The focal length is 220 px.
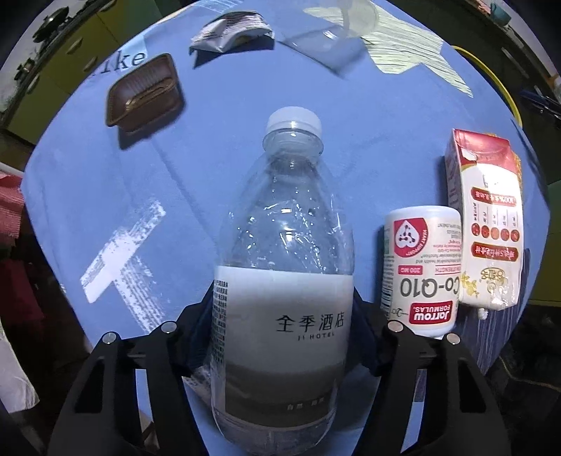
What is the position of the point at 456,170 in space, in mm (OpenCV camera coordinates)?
(117, -40, 101)

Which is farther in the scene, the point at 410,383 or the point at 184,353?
the point at 184,353

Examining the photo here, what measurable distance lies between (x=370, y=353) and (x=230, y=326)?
0.179ft

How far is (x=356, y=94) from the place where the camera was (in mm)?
138

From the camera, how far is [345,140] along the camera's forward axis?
0.133m

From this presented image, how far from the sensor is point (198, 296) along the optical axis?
12.6 centimetres

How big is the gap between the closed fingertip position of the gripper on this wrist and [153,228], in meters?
0.094

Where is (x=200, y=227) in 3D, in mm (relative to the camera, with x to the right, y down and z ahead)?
(-49, -3, 131)

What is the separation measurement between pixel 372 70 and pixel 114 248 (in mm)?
266

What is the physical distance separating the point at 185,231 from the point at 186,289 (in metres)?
0.037

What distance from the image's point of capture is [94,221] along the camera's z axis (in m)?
0.136

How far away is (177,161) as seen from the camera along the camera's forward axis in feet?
0.450

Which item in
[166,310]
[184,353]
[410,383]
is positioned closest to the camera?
[410,383]

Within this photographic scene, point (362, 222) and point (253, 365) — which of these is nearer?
point (253, 365)

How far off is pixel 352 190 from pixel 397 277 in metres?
0.060

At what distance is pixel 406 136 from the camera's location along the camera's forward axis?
5.20 inches

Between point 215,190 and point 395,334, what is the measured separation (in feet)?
0.414

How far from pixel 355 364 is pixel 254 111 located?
0.187 metres

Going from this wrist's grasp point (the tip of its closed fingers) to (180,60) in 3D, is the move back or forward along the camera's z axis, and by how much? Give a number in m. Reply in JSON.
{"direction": "forward", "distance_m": 0.022}

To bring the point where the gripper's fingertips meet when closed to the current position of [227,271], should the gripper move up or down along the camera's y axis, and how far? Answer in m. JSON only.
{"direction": "up", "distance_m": 0.021}

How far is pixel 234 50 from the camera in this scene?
0.150 m

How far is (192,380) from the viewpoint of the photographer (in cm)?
11.8

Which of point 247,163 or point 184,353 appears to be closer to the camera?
point 184,353

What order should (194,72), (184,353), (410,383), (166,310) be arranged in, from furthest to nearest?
1. (194,72)
2. (166,310)
3. (184,353)
4. (410,383)

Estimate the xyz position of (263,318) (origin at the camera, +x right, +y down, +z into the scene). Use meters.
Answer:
(-0.005, 0.028, 0.066)

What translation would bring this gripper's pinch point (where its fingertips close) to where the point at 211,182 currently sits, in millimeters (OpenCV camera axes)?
(-43, -67, 3)

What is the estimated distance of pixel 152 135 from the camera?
142 millimetres
